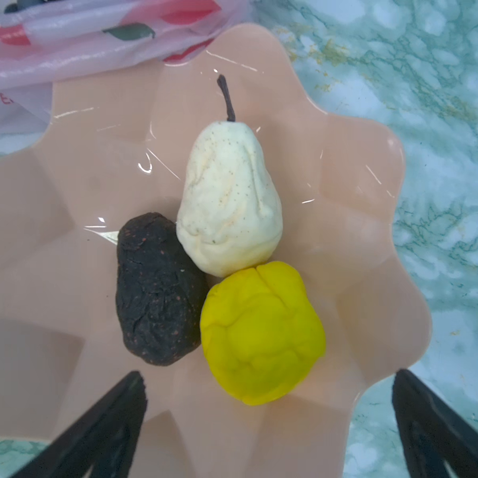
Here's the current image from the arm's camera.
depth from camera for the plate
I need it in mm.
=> The plate appears at a camera distance of 147 mm.
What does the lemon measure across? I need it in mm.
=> To fit around the lemon, the fingers should spread 59 mm.
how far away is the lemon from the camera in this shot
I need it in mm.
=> Along the camera's viewing axis, the lemon is 129 mm out.
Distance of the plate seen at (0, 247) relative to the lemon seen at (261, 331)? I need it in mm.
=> The distance from the lemon to the plate is 150 mm.
